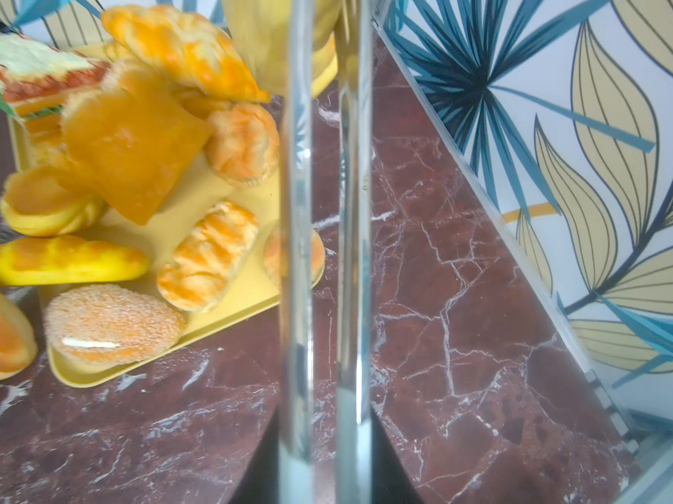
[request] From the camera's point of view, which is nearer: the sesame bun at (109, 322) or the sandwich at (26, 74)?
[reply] sesame bun
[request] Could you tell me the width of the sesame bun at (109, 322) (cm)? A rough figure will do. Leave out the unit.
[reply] 7
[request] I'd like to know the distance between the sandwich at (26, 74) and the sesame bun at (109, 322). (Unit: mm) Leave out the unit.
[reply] 247
